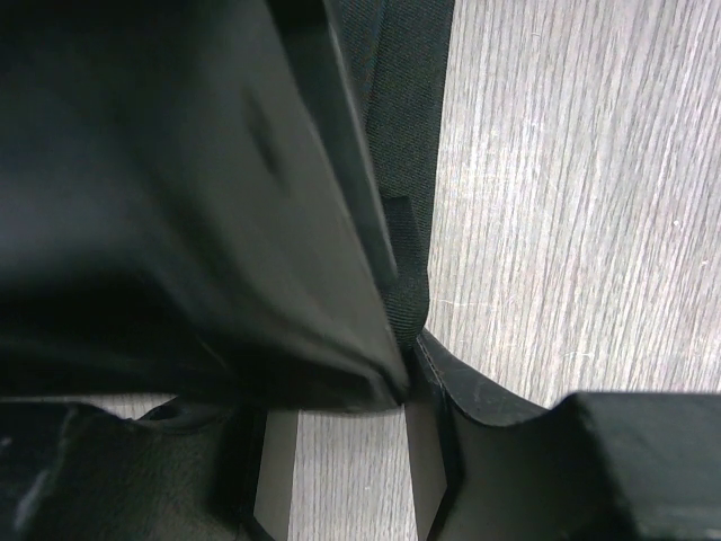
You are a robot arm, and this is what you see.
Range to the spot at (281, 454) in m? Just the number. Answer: 0.101
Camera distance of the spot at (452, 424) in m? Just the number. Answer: 0.068
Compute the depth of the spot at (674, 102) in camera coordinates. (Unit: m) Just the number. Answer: 0.136
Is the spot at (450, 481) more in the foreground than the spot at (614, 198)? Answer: yes
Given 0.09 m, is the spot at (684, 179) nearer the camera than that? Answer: no
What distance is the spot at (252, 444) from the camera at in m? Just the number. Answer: 0.074
